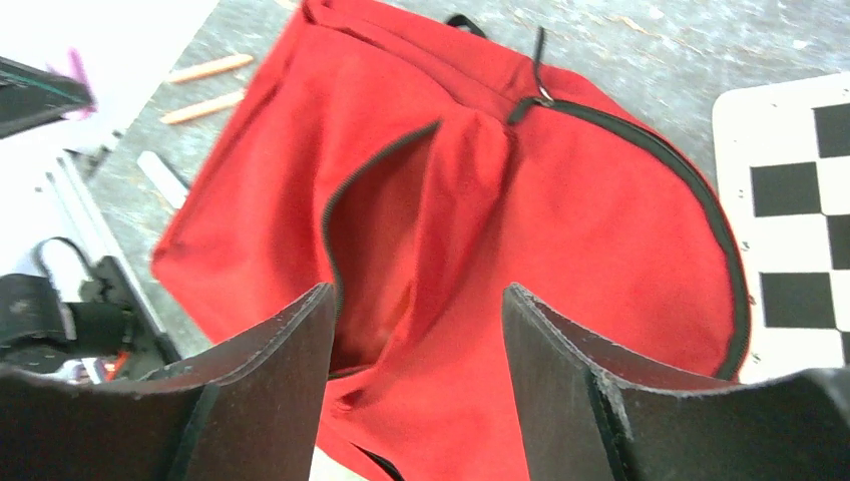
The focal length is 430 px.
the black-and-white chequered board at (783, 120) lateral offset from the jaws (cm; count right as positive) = 25
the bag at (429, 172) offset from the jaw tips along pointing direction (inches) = 4
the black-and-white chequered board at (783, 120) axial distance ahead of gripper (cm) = 17
